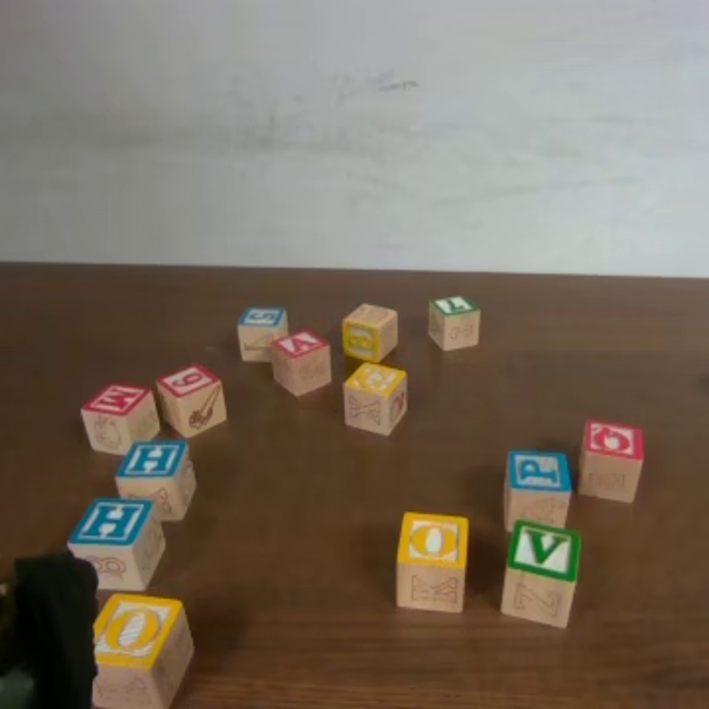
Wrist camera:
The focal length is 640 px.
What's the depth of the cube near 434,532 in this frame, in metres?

0.290 m

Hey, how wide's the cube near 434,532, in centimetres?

2.9 cm

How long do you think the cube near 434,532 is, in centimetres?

4.2 cm

